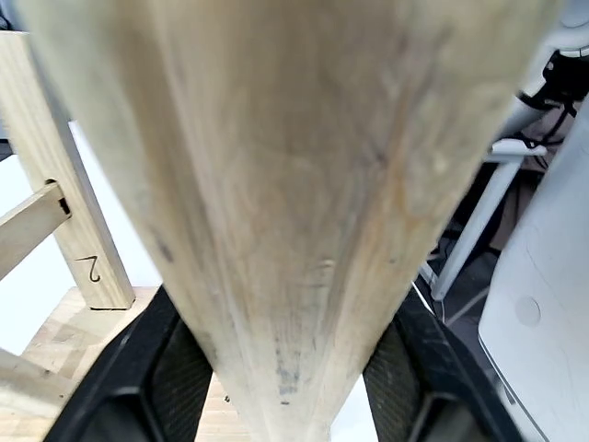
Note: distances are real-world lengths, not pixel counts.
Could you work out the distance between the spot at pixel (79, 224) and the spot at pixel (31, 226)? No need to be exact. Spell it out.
thirty-nine millimetres

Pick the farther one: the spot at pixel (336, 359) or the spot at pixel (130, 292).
the spot at pixel (130, 292)

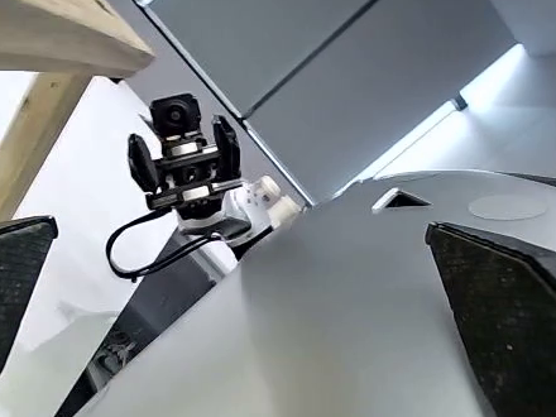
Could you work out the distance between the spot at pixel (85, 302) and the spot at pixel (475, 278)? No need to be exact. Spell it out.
three hundred ninety-nine millimetres

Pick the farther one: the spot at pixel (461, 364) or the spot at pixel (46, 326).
the spot at pixel (46, 326)

